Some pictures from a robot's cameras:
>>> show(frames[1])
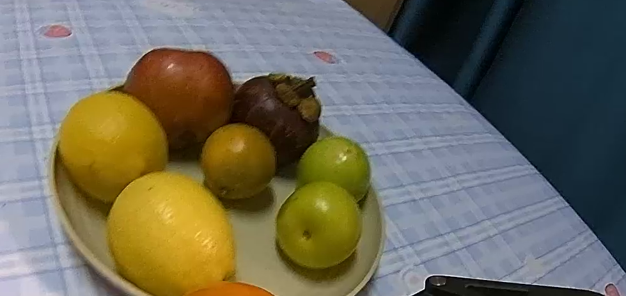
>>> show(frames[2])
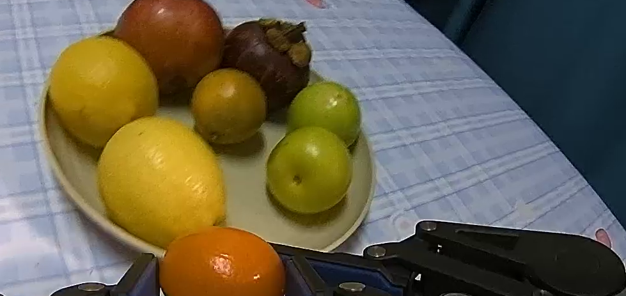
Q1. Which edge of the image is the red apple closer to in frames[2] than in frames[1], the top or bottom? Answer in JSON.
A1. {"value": "top"}

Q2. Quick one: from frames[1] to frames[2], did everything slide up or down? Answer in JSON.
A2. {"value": "up"}

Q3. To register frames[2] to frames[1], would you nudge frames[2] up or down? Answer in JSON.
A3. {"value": "down"}

